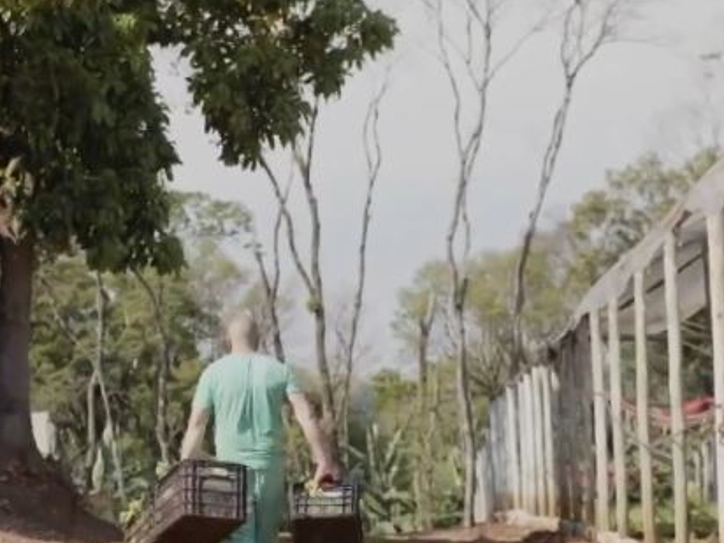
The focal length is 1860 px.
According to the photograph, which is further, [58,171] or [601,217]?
[601,217]

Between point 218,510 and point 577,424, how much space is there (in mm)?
9152

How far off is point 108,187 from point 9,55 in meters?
1.69

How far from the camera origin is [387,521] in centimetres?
3754

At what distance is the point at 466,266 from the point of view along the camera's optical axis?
115 feet

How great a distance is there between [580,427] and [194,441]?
8.74 m

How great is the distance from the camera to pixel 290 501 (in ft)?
31.3

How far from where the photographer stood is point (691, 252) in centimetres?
1645

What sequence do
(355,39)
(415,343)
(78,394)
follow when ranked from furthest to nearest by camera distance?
(415,343), (78,394), (355,39)

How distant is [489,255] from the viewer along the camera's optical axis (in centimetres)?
5472

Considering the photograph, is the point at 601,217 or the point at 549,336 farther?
the point at 601,217

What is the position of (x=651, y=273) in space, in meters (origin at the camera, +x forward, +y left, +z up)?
(16.57, -2.56, -0.02)

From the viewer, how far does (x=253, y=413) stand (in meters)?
9.32

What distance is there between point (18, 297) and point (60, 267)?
78.8ft

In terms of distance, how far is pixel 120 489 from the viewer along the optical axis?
3286cm

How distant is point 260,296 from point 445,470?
668cm

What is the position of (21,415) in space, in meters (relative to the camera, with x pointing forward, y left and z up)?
(20.84, 3.83, -1.62)

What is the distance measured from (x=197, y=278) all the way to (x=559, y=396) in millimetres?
28436

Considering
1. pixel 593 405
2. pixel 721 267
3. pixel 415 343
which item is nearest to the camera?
pixel 721 267

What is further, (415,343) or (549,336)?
(415,343)

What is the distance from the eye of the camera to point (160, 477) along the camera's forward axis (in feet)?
31.4

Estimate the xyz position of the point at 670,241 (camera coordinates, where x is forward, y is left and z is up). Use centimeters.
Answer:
(1219, -201, 19)

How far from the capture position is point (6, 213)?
1947 centimetres
